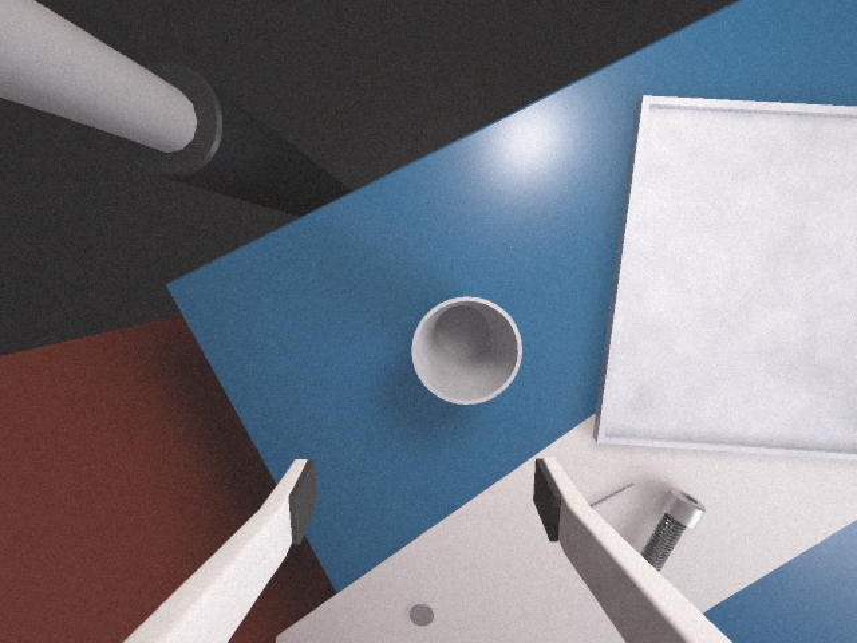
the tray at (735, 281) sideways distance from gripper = 269 mm right
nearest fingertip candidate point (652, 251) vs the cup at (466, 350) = the cup at (466, 350)
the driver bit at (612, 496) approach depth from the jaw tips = 218 mm
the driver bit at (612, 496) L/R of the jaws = right
